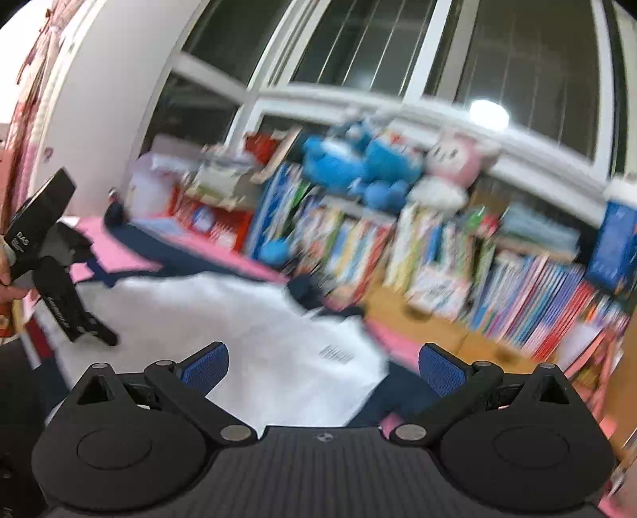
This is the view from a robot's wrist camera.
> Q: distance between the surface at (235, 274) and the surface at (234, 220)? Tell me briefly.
About 23 cm apart.
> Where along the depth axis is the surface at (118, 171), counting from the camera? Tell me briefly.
The camera is 69 cm from the surface at (118, 171).
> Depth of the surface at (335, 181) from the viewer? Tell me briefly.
It's 74 cm away.
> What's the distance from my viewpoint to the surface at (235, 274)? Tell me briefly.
Around 65 cm.
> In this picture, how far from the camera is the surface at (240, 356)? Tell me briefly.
I'd estimate 37 cm.
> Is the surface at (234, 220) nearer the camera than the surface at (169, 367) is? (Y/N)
N
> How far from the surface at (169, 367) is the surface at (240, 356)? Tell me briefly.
It comes to 30 cm.
